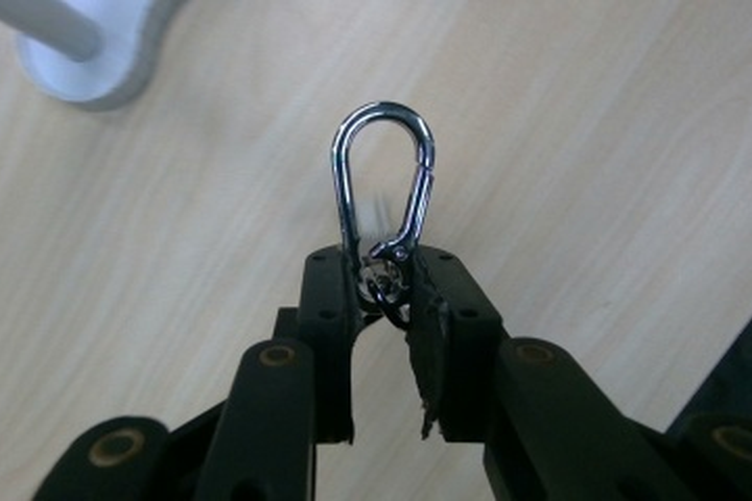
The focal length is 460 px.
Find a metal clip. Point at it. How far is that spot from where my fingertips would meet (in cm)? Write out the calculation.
Where the fingertips would meet: at (381, 280), depth ≈ 11.4 cm
Metal clip: at (387, 284), depth ≈ 11.6 cm
Forward = object depth - fingertip depth = 11.6 - 11.4 = 0.2 cm
Right of the fingertips ≈ 0.2 cm
Down from the fingertips ≈ 0.1 cm
Straight-line distance = √(forward² + right² + down²) = √(0.2² + 0.2² + 0.1²) = 0.3 cm
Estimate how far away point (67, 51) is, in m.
0.194
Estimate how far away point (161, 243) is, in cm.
22.5
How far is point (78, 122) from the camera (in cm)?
22.2
